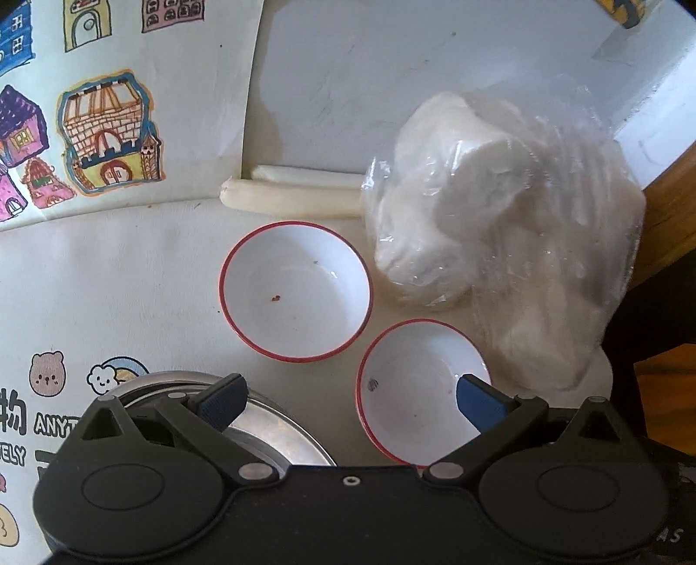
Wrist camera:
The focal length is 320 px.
> please estimate depth for the spot at (297, 458)
Tell me briefly.
Estimated at 0.152 m.
> The spot at (429, 297) vs the spot at (213, 379): how much deeper into the scene is the first? Tell me briefly.
About 0.058 m further away.
> Compared with the spot at (130, 444), is the spot at (241, 354) farther from the camera?
yes
> which one is more distant the spot at (278, 35) or the spot at (182, 325)
Tell me briefly.
It would be the spot at (182, 325).
> The spot at (130, 444) is how far from the spot at (278, 35)? Tell me briefly.
Estimated: 0.192 m.
> How far is the spot at (297, 458) located from the spot at (241, 354)? Tell me briefly.
About 0.075 m apart.
